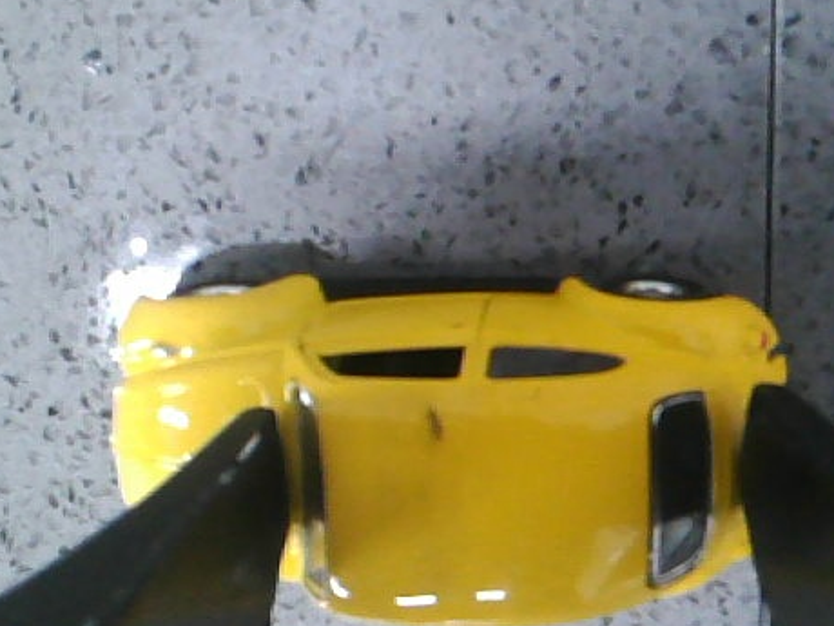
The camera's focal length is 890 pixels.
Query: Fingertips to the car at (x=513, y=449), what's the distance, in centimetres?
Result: 0.8 centimetres
